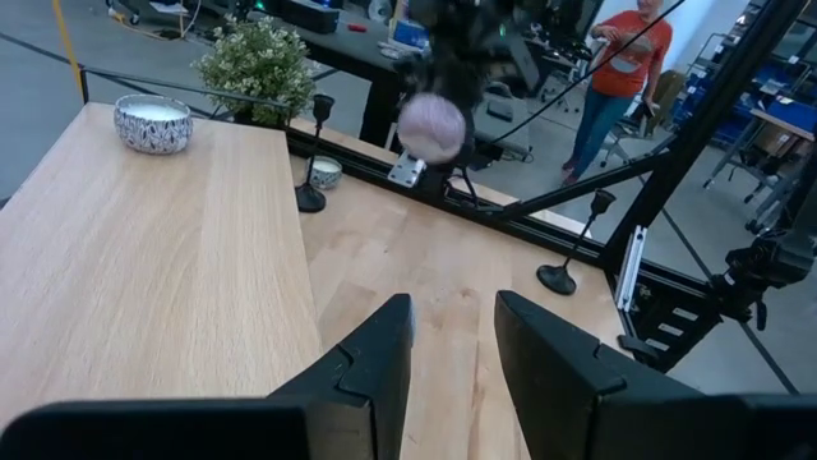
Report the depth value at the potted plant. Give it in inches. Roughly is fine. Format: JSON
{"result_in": 24}
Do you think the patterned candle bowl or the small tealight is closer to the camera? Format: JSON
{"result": "patterned candle bowl"}
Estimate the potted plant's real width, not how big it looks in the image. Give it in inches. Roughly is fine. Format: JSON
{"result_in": 6}
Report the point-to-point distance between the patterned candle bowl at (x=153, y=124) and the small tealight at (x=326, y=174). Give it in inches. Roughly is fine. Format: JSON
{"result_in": 13}
